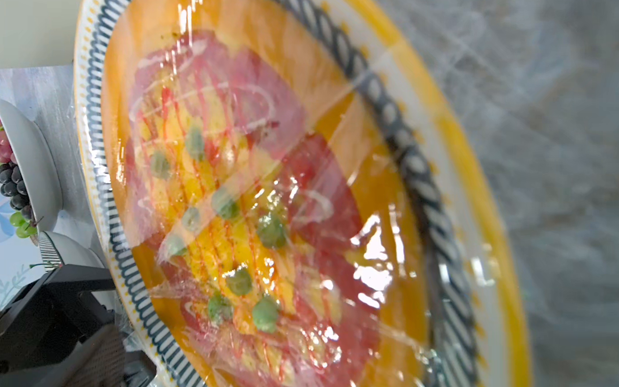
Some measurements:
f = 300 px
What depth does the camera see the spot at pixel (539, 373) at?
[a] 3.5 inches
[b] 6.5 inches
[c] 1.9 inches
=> [a] 3.5 inches
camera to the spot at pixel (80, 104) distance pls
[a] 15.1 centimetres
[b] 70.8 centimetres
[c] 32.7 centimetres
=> [a] 15.1 centimetres
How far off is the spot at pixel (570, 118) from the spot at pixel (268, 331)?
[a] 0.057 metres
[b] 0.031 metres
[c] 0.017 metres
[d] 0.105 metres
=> [d] 0.105 metres
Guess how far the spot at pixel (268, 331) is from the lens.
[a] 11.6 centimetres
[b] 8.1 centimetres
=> [a] 11.6 centimetres
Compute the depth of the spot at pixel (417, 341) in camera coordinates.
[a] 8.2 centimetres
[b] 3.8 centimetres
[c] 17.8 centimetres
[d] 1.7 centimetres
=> [a] 8.2 centimetres
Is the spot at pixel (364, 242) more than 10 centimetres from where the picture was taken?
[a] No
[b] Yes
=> [a] No
